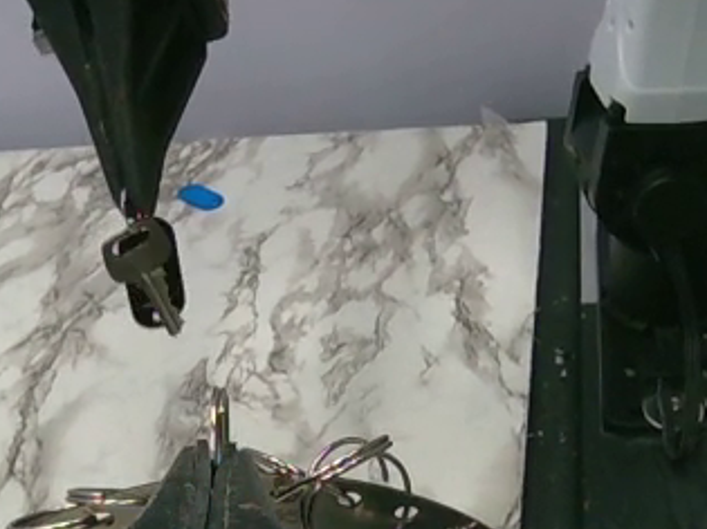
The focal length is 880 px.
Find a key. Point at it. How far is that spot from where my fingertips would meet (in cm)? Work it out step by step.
Where the fingertips would meet: pixel (217, 473), depth ≈ 14.9 cm
Key: pixel (142, 256), depth ≈ 31.3 cm
Ahead = object depth - fingertip depth = 31.3 - 14.9 = 16.4 cm
Right of the fingertips ≈ -3.4 cm
Down from the fingertips ≈ -5.6 cm
Total distance = √(ahead² + right² + down²) = √(16.4² + (-3.4)² + (-5.6)²) = 17.7 cm
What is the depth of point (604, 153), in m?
0.430
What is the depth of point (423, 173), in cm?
69.9
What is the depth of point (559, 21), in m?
0.721
